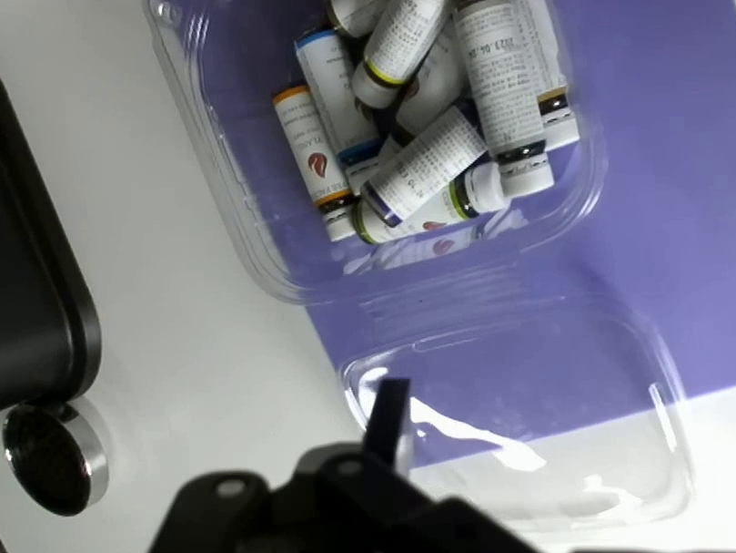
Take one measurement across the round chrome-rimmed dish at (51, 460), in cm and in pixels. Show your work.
True size ≈ 8.6 cm
Edges: (40, 407), (76, 515)
Size in pixels = √((76 - 40)² + (515 - 407)²) = 114 px
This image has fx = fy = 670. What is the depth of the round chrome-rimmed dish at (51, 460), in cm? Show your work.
Distance from the camera = focal length · true size / size in pixels = 670 · 8.6 / 114 = 50.5 cm
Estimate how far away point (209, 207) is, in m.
0.405
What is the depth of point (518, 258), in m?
0.333
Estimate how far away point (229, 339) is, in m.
0.434
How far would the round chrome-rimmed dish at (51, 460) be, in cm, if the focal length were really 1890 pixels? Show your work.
Distance from the camera = focal length · true size / size in pixels = 1890 · 8.6 / 114 = 142.6 cm
